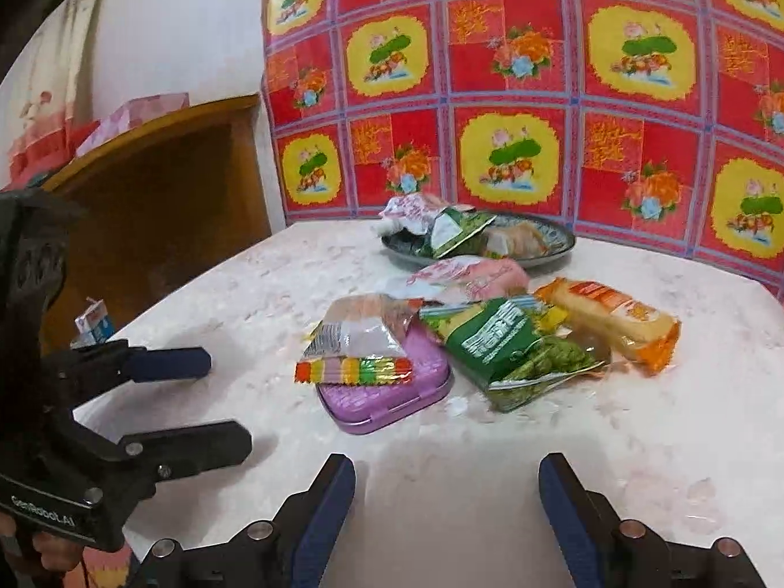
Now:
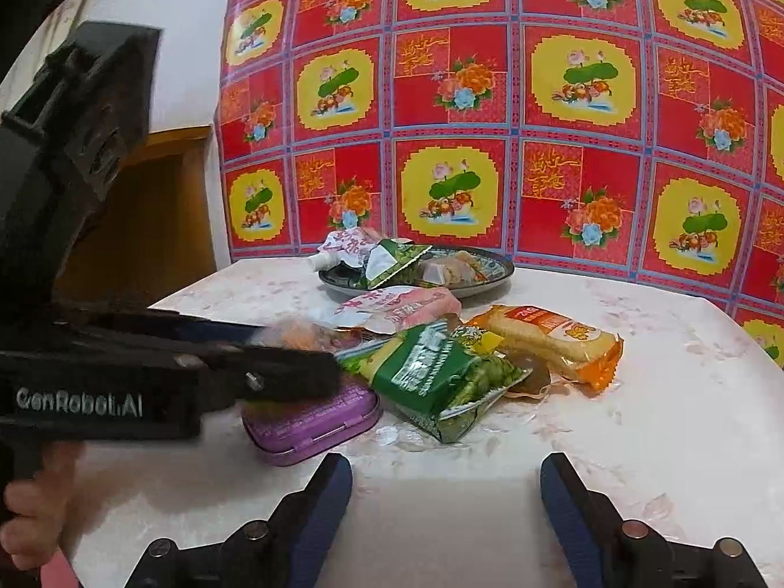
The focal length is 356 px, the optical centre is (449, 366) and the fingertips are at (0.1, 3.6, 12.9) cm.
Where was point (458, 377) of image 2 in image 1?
[520, 353]
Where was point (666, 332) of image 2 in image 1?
[720, 316]
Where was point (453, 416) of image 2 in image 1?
[503, 389]
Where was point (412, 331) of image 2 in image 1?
[487, 304]
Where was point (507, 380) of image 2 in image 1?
[574, 367]
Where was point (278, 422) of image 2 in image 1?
[355, 393]
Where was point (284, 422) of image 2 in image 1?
[361, 394]
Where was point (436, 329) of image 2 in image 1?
[514, 305]
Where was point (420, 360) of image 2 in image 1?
[493, 331]
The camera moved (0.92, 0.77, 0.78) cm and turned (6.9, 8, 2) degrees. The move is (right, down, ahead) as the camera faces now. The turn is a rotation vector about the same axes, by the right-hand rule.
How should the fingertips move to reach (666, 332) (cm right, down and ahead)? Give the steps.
In image 1: (720, 316)
Lens distortion: too large to triangulate
Estimated depth ≈ 23.1 cm
Right of the camera ≈ 16.3 cm
Down from the camera ≈ -2.5 cm
Offset = (right, down, depth) - fingertips = (16.3, -2.5, 23.1) - (0.1, 3.6, 12.9) = (16.2, -6.1, 10.2) cm
Between the fingers? no
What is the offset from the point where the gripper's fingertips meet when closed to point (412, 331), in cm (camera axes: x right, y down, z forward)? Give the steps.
In image 1: (487, 304)
Lens distortion: small
Corrected for the turn = (487, 304) rotated by (-6.9, -8, -2) degrees = (436, 347)
Parallax in x = 436 - 412 = 24 px
Pixels from centre = 436 - 449 = -13 px
Depth = (focal length × move right - pixels from centre × move ahead) / parallax = (356 × 0.92 - (-13) × 0.78) / 24 = (327.52 - (-10.14)) / 24 = 337.66 / 24 = 14.1 cm
Right of the camera = (x - centre x) × depth / focal length = (412 - 449) × 14.1 / 356 = -1.5 cm
Down from the camera = (y - centre y) × depth / focal length = (331 - 366) × 14.1 / 356 = -1.4 cm
Offset = (right, down, depth) - fingertips = (-1.5, -1.4, 14.1) - (0.1, 3.6, 12.9) = (-1.6, -5.0, 1.2) cm
Between the fingers? no
